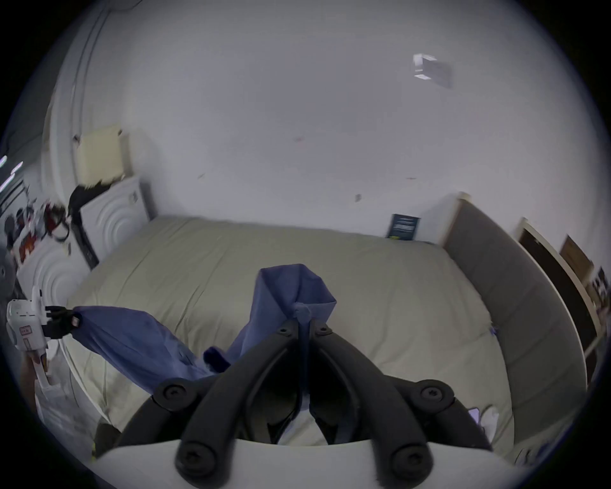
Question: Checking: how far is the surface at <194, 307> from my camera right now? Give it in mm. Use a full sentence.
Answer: In this image, the depth of the surface at <194, 307> is roughly 522 millimeters.

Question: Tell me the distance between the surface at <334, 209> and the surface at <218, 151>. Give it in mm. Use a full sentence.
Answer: The segment joining the surface at <334, 209> and the surface at <218, 151> has a length of 784 millimeters.

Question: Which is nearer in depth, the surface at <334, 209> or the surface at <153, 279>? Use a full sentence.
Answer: Out of the surface at <334, 209> and the surface at <153, 279>, closest to the camera is the surface at <153, 279>.

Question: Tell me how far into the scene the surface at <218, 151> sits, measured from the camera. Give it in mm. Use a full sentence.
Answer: The surface at <218, 151> is at a depth of 916 millimeters.

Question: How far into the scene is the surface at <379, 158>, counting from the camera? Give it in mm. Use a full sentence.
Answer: The distance from the camera to the surface at <379, 158> is 819 millimeters.

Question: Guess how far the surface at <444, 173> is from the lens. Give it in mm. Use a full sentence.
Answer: The camera is separated from the surface at <444, 173> by 766 millimeters.

